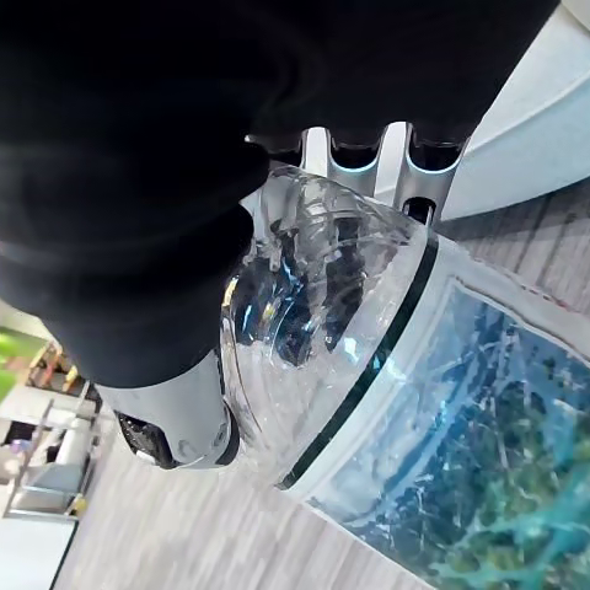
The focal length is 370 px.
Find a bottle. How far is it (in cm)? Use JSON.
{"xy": [424, 398], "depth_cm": 7.8}
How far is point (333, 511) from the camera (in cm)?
8.6
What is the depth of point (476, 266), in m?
0.089
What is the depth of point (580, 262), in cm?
58.2
